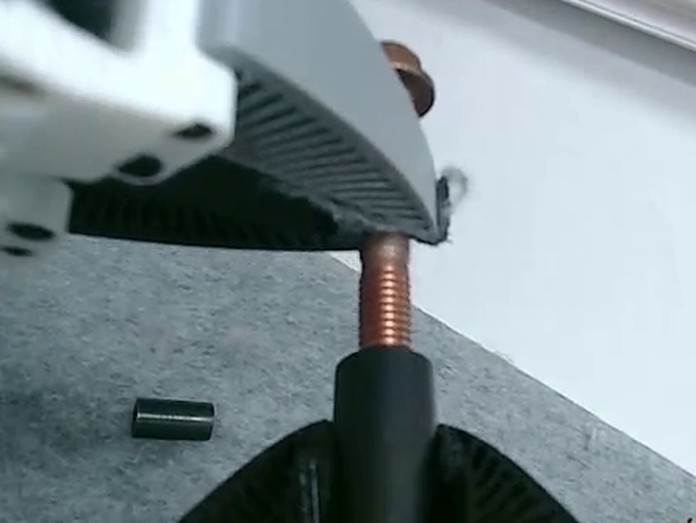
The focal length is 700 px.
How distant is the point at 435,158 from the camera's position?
1.700 ft

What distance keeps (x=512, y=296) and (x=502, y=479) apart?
0.40 metres

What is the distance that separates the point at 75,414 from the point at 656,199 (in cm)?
34.9

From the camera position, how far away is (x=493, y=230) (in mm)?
499

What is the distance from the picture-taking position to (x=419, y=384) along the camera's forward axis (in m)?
0.12

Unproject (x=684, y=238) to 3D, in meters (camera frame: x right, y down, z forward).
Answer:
(0.210, -0.015, 0.425)

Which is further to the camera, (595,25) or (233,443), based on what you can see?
(595,25)

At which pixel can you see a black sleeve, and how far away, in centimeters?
[380,414], 11.9 centimeters

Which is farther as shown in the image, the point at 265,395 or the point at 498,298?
the point at 498,298

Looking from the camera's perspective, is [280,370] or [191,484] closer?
[191,484]

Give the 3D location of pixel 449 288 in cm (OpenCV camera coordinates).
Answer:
(7.7, 2.1, 52.7)

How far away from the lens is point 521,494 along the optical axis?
0.332 feet

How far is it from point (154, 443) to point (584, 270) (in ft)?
0.96

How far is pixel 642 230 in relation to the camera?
44.0 cm

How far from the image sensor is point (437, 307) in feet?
1.76

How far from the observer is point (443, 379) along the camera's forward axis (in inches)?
17.94

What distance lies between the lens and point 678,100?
1.374ft

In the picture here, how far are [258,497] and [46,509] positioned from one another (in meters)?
0.21
